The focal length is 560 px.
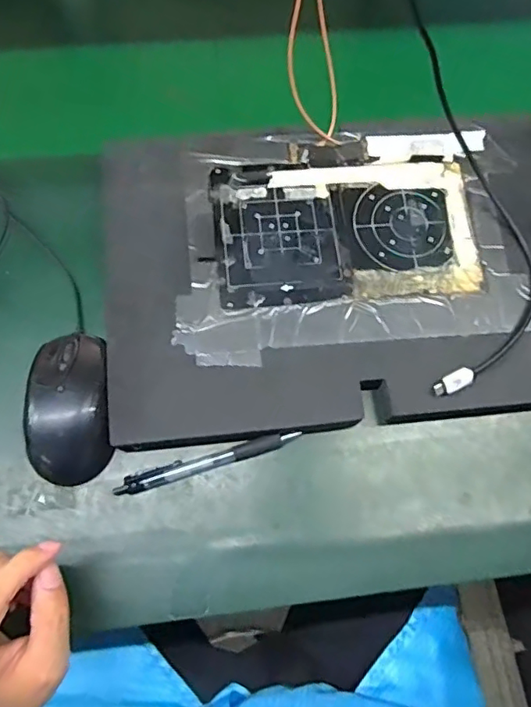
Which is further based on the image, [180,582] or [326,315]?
[326,315]

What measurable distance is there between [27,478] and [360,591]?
0.254m

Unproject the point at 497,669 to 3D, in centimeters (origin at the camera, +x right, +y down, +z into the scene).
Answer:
(36.6, 49.7, 87.9)

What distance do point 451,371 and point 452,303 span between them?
0.194 ft

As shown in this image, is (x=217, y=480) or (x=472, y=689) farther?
(x=472, y=689)

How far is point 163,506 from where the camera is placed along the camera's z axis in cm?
40.4

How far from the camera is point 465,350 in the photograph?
1.382 ft

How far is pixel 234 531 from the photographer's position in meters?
0.405

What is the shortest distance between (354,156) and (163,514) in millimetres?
330

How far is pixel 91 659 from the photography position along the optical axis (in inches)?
20.99

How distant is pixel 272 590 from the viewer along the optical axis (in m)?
0.398

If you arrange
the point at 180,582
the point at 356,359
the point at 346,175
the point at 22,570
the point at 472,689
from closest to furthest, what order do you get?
the point at 22,570, the point at 180,582, the point at 356,359, the point at 346,175, the point at 472,689

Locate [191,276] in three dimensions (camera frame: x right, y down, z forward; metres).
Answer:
(-0.058, -0.060, 0.435)

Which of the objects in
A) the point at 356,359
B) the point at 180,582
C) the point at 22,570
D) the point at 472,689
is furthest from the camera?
the point at 472,689

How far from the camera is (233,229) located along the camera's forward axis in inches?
17.75

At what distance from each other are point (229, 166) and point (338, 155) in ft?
0.305

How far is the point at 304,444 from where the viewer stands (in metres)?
0.426

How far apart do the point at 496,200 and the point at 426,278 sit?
9.3cm

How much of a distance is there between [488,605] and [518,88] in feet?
2.503

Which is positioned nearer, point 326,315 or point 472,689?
point 326,315

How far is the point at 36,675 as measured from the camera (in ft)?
1.040

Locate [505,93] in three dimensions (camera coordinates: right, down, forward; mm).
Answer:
(297, -322, 691)

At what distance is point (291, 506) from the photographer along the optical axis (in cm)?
41.6
